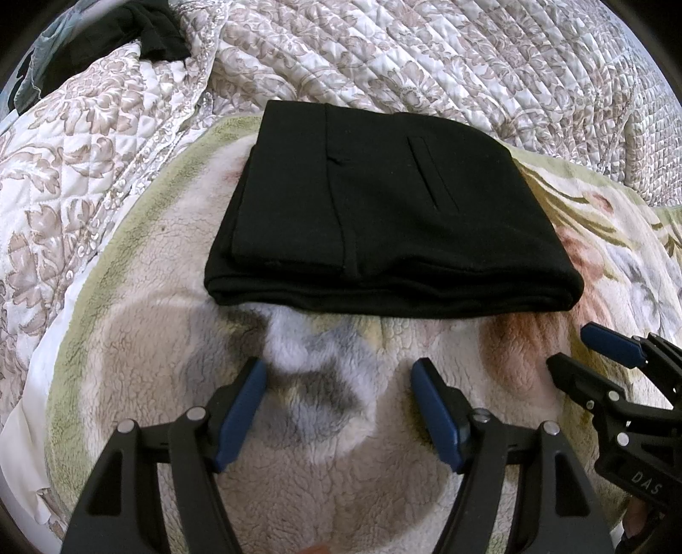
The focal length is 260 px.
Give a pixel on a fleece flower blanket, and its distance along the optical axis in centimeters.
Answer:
[323, 426], 9.9 centimeters

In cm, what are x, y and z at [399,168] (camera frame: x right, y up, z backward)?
(4.1, 8.2, -15.5)

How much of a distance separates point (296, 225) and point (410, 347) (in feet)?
0.267

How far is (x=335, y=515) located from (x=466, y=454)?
5.8 cm

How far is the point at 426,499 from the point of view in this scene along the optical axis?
0.263 ft

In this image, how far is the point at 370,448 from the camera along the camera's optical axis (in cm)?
9.4

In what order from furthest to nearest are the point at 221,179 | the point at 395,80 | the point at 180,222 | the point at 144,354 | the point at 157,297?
the point at 395,80
the point at 221,179
the point at 180,222
the point at 157,297
the point at 144,354

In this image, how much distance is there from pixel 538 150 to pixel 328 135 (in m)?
0.425

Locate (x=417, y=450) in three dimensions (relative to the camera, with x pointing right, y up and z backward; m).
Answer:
(0.034, -0.068, -0.095)

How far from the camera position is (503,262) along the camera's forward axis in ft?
0.348

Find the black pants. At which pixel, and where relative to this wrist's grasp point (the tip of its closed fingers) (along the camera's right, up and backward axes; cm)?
(383, 212), offset (2.5, 7.8, -0.5)

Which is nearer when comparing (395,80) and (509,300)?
(509,300)

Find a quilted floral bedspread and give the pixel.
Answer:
(426,56)

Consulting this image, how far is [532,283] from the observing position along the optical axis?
4.32 inches

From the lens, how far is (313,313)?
5.30 inches

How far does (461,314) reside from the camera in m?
0.129

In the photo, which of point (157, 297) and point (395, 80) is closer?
point (157, 297)

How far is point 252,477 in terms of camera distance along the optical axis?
83 millimetres

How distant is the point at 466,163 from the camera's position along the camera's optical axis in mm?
158

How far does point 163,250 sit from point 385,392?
0.510ft
